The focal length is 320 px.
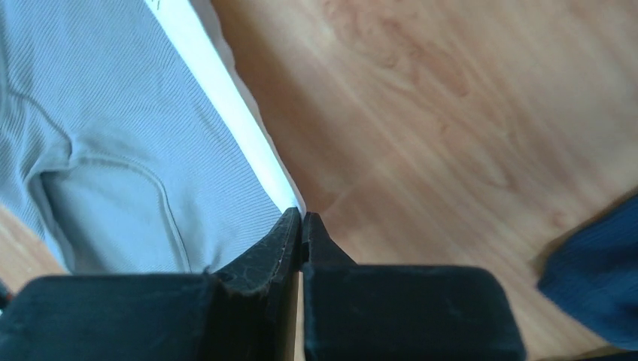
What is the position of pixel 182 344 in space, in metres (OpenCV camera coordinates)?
(-0.013, 0.017, 0.032)

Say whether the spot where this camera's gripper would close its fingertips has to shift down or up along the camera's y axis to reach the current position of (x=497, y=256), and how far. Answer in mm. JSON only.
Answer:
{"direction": "down", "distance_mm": 25}

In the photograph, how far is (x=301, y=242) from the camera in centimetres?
11.2

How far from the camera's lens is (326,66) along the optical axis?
0.560ft

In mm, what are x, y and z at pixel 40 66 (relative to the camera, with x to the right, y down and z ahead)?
(-183, -75, 213)

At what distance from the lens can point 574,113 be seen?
0.149m

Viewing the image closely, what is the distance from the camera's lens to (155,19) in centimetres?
18.4

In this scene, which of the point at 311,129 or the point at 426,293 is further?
the point at 311,129

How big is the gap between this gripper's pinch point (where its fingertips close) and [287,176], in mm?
31

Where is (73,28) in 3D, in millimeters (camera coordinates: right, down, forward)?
(-150, -93, 198)

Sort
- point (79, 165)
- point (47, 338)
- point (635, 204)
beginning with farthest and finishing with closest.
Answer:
1. point (79, 165)
2. point (635, 204)
3. point (47, 338)

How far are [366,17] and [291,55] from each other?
0.141 ft

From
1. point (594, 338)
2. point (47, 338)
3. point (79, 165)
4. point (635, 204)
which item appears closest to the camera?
point (47, 338)

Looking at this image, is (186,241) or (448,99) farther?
(186,241)

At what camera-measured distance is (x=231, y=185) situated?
20.1cm

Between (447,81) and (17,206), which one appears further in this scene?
(17,206)

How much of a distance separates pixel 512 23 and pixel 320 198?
0.421ft

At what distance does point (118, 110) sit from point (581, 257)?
0.892ft

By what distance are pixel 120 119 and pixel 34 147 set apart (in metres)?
0.081

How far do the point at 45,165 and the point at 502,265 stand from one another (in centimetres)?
30.9

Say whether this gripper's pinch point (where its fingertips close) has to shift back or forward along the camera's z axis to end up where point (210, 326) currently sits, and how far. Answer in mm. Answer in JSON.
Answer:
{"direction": "back", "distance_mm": 110}

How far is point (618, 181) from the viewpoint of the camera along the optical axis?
0.497 feet

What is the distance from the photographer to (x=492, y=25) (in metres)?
0.147

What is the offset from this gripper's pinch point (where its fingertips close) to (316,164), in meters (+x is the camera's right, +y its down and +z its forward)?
(0.006, -0.026, 0.037)

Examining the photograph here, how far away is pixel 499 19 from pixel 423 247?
0.121 metres

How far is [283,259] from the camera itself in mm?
90

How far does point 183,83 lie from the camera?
18.9 cm
